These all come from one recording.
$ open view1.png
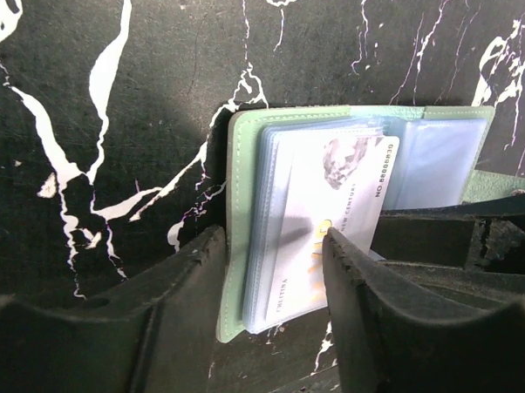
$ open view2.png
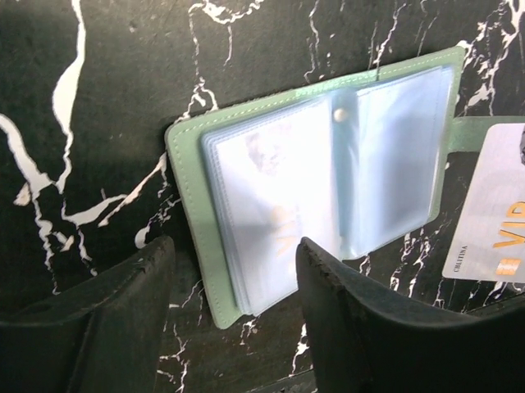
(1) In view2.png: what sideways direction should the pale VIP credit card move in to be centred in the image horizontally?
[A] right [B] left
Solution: [B]
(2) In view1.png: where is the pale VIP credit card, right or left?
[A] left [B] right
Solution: [B]
